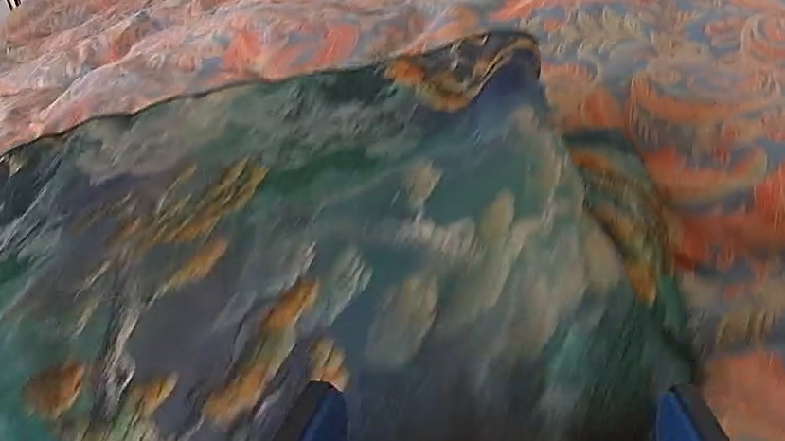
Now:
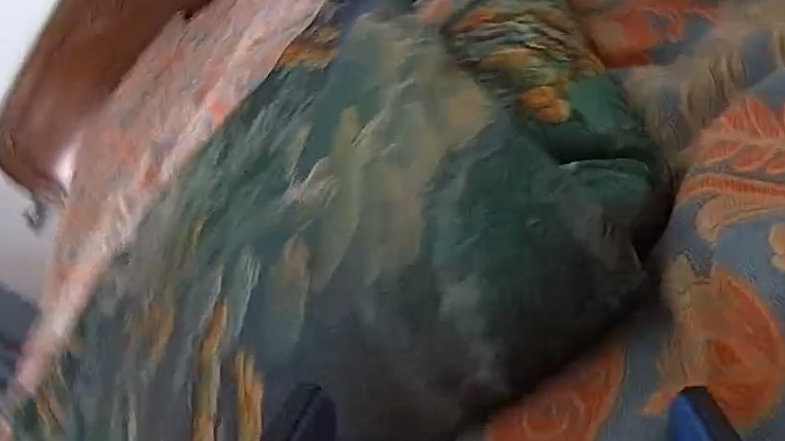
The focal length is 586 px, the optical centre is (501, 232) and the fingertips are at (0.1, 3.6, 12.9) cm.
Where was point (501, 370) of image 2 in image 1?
out of view
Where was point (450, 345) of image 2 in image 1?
[533, 430]
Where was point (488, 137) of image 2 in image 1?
[619, 294]
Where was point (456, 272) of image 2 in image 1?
[565, 383]
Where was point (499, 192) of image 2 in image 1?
[618, 342]
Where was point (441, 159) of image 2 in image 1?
[583, 292]
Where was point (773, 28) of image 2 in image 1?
out of view
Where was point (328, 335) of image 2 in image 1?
[434, 375]
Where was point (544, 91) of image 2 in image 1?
[642, 268]
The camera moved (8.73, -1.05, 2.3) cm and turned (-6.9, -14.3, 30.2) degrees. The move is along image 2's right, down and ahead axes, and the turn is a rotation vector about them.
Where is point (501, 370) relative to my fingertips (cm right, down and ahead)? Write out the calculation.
Same point in image 1: out of view, so can't triangulate
Depth ≈ 14.7 cm
Right of the camera = (x - centre x) × depth / focal length = (501 - 501) × 14.7 / 586 = 0.0 cm
Down from the camera = (y - centre y) × depth / focal length = (370 - 232) × 14.7 / 586 = 3.5 cm
From the fingertips = (right, down, depth) - fingertips = (0.0, 3.5, 14.7) - (0.1, 3.6, 12.9) = (-0.1, -0.1, 1.8) cm
Between the fingers? no
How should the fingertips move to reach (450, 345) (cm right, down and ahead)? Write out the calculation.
Same point in image 1: (533, 430)
Lens distortion: small
With the camera's turn undone = (533, 430) rotated by (6.9, 14.3, -30.2) degrees = (758, 284)
Shift in x = 758 - 450 = 308 px
Pixels from centre = 758 - 501 = 257 px
Depth = (focal length × move right - pixels from centre × move ahead) / shift = (586 × 8.73 - 257 × 2.3) / 308 = (5115.78 - 591.1) / 308 = 4524.68 / 308 = 14.7 cm
Right of the camera = (x - centre x) × depth / focal length = (450 - 501) × 14.7 / 586 = -1.3 cm
Down from the camera = (y - centre y) × depth / focal length = (345 - 232) × 14.7 / 586 = 2.8 cm
From the fingertips = (right, down, depth) - fingertips = (-1.3, 2.8, 14.7) - (0.1, 3.6, 12.9) = (-1.4, -0.8, 1.8) cm
Between the fingers? no
